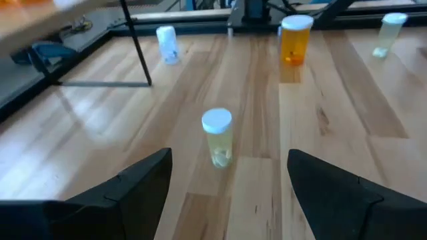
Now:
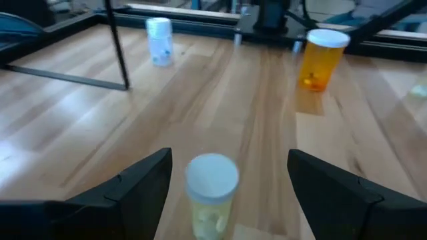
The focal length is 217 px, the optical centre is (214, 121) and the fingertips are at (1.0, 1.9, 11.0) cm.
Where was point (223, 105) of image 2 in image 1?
[223, 86]
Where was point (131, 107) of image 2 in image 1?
[155, 99]
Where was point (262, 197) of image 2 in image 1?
[255, 140]
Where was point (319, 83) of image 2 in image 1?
[297, 58]
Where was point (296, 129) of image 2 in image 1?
[279, 95]
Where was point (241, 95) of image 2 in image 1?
[237, 76]
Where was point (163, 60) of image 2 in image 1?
[172, 59]
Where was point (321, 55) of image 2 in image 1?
[294, 37]
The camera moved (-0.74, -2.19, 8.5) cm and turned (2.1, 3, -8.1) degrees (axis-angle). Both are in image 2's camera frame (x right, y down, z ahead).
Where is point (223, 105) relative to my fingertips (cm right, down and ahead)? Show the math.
In image 1: (223, 86)
Lens distortion: small
Corrected for the turn = (223, 86) rotated by (-2.1, -3, 8.1) degrees = (216, 95)
Disparity in y = 95 - 105 = -10 px
Pixels from centre = 95 - 121 = -26 px
Depth = (focal length * move down - pixels from centre * move ahead) / disparity = (217 * (-2.19) - (-26) * 8.5) / (-10) = (-475.23 - (-221)) / (-10) = -254.23 / (-10) = 25.4 cm
Right of the camera = (x - centre x) * depth / focal length = (223 - 214) * 25.4 / 217 = 1.1 cm
Down from the camera = (y - centre y) * depth / focal length = (105 - 121) * 25.4 / 217 = -1.9 cm
Offset = (right, down, depth) - fingertips = (1.1, -1.9, 25.4) - (1.0, 1.9, 11.0) = (0.1, -3.8, 14.4) cm
Would the fingertips close on that exact spot? no
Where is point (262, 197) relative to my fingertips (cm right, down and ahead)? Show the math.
In image 1: (255, 140)
Lens distortion: small
Corrected for the turn = (255, 140) rotated by (-2.1, -3, 8.1) degrees = (240, 153)
Disparity in y = 153 - 197 = -44 px
Pixels from centre = 153 - 121 = 32 px
Depth = (focal length * move down - pixels from centre * move ahead) / disparity = (217 * (-2.19) - 32 * 8.5) / (-44) = (-475.23 - 272) / (-44) = -747.23 / (-44) = 17.0 cm
Right of the camera = (x - centre x) * depth / focal length = (262 - 214) * 17.0 / 217 = 3.8 cm
Down from the camera = (y - centre y) * depth / focal length = (197 - 121) * 17.0 / 217 = 6.0 cm
Offset = (right, down, depth) - fingertips = (3.8, 6.0, 17.0) - (1.0, 1.9, 11.0) = (2.8, 4.1, 6.0) cm
Would the fingertips close on that exact spot? no
